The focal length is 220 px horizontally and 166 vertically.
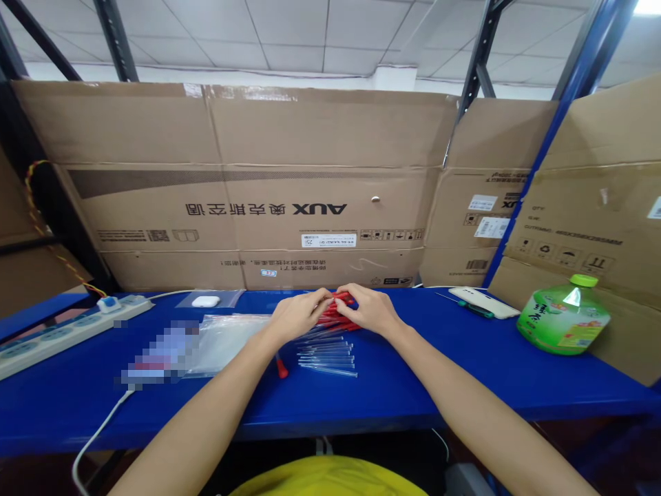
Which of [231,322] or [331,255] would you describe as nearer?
[231,322]

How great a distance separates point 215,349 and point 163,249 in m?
0.39

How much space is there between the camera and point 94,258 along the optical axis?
59.1 cm

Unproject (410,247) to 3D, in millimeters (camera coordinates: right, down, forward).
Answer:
(225, -1, 623)

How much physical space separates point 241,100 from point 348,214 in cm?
36.4

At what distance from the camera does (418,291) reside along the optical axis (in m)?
0.68

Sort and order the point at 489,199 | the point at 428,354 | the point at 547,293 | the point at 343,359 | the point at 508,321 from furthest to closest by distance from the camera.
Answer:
the point at 489,199, the point at 508,321, the point at 547,293, the point at 343,359, the point at 428,354

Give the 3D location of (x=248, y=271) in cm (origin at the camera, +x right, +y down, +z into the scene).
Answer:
(-23.6, 8.9, 63.0)

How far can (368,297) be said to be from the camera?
0.40 metres

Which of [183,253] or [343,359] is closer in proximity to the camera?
[343,359]

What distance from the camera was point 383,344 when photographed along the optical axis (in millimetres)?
436

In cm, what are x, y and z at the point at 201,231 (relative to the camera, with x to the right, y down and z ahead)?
(-32.9, -5.6, 55.8)

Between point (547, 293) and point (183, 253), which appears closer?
point (547, 293)

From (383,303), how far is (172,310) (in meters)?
0.52

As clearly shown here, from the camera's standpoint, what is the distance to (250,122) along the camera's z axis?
0.45 meters

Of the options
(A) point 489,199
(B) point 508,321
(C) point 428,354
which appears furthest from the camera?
(A) point 489,199

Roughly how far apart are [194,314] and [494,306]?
2.556 ft

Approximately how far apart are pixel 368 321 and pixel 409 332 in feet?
0.25

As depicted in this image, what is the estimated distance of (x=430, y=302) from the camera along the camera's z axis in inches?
24.11

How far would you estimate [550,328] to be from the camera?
0.42 m

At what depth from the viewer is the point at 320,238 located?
1.906 ft

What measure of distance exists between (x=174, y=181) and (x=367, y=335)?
62.2cm

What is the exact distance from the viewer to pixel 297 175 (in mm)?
507
